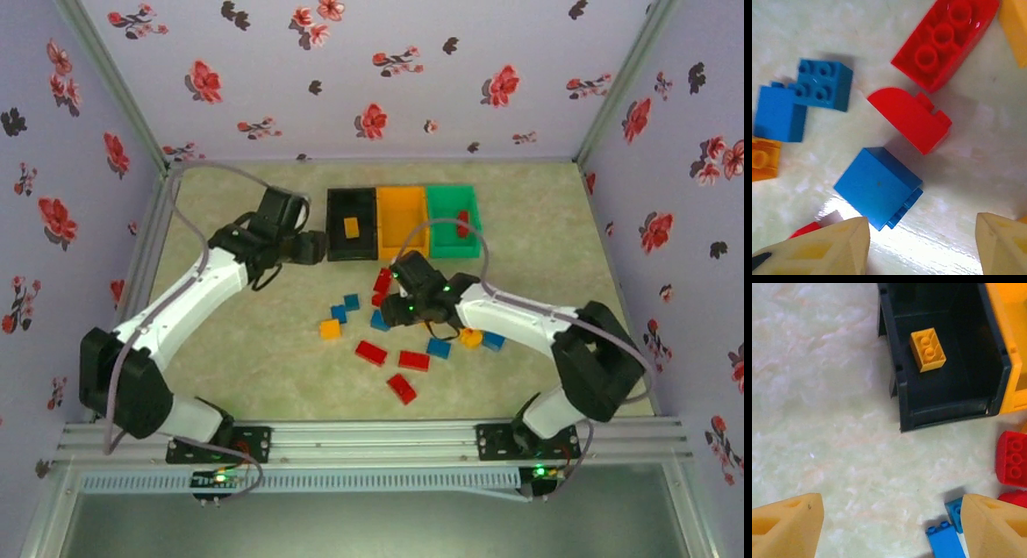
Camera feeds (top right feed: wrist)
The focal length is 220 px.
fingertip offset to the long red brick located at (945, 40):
1.5 cm to the right, 6.9 cm up, 8.0 cm forward
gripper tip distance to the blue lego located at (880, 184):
4.4 cm
